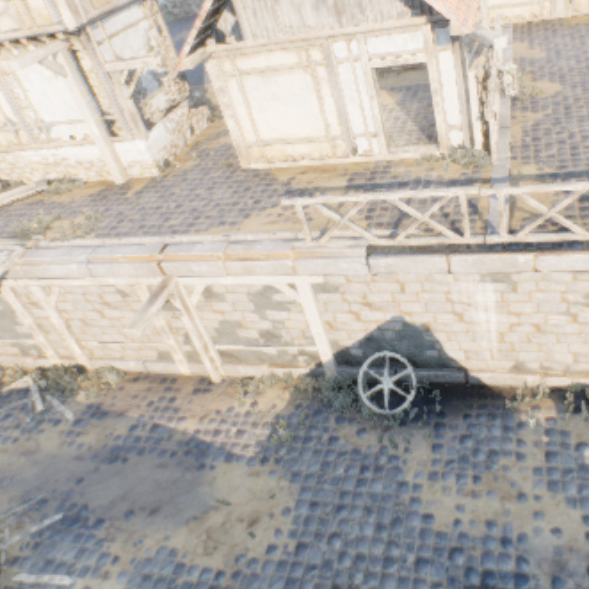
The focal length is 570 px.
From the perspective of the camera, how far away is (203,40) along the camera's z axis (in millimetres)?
11800

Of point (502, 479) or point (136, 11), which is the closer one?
point (502, 479)

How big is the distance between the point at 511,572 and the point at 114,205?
11.3 metres

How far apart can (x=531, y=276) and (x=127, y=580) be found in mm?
8424

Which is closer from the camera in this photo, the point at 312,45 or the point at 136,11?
the point at 312,45

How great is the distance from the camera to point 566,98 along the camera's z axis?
1261 centimetres

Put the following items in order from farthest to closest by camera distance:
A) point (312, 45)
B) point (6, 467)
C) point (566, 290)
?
point (6, 467) > point (312, 45) > point (566, 290)

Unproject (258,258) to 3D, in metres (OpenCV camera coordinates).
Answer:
(-0.62, -0.73, 10.98)

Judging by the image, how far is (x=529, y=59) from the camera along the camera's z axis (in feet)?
49.2

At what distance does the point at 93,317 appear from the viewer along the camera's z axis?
13914mm

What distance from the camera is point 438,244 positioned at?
385 inches

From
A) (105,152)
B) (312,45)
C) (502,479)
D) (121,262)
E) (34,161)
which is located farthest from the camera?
(34,161)

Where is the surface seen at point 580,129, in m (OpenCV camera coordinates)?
(6.30, -3.62, 11.40)

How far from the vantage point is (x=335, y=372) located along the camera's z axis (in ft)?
40.8

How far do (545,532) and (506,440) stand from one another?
168 cm

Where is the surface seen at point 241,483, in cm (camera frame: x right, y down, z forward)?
(-89, 338, 1151)

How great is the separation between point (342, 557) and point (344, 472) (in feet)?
4.82

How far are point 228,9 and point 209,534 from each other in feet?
32.6

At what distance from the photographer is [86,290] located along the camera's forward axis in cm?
1332

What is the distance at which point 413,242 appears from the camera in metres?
9.73

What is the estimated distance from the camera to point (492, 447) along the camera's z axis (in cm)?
1037

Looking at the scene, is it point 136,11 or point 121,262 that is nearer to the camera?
point 121,262

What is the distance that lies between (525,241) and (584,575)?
4939 millimetres
